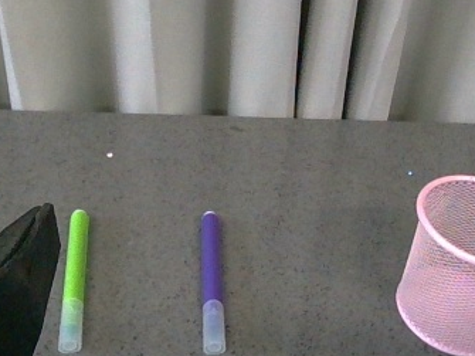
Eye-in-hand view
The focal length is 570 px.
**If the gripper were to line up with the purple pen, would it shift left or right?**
left

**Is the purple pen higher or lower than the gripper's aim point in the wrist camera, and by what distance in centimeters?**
26.3 centimeters down

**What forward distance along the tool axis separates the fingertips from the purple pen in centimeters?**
about 22.9 centimeters

